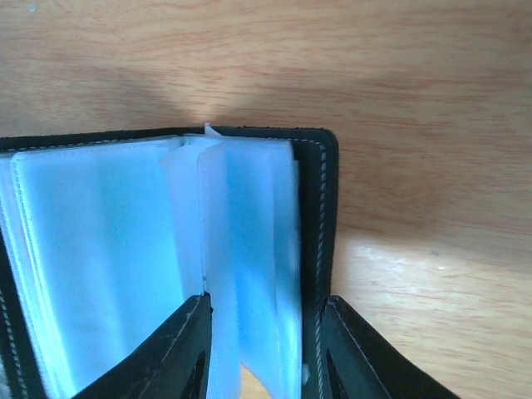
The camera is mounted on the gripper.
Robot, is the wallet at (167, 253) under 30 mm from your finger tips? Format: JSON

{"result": false}

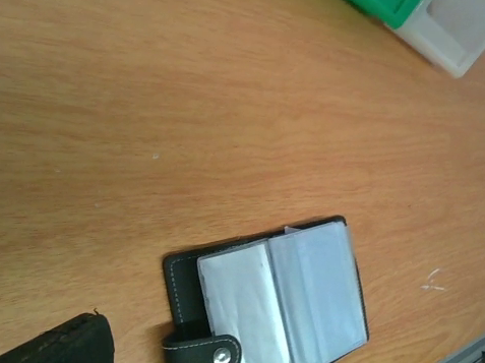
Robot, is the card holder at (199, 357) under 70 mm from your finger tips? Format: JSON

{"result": false}

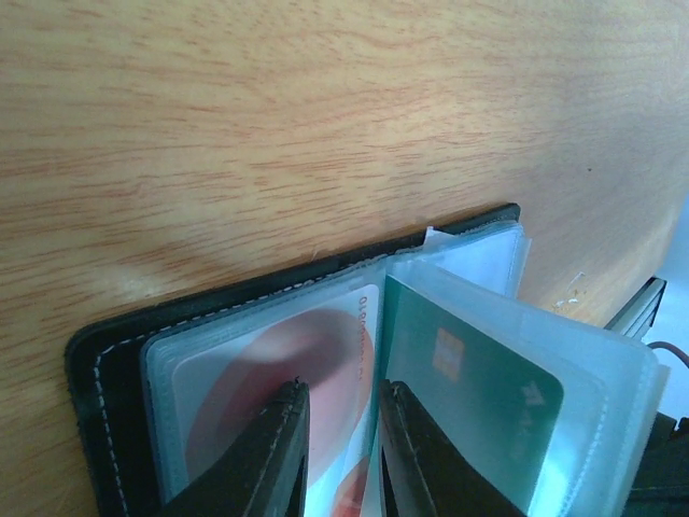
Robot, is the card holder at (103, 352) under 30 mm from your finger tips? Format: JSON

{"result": false}

